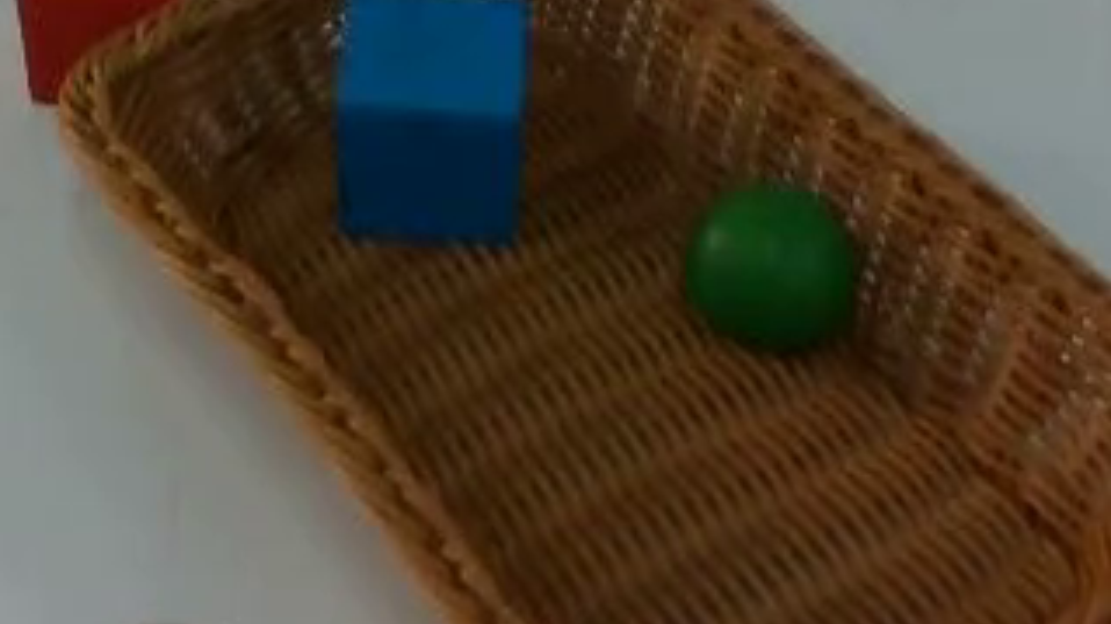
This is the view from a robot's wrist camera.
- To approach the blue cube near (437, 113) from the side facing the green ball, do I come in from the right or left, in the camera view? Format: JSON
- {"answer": "right"}
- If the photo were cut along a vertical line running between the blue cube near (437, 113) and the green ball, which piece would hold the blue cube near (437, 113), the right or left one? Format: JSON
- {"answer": "left"}
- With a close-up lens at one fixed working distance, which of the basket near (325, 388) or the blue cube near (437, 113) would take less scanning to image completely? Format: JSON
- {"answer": "the blue cube"}
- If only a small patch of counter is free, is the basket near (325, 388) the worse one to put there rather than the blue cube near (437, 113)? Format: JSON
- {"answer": "yes"}
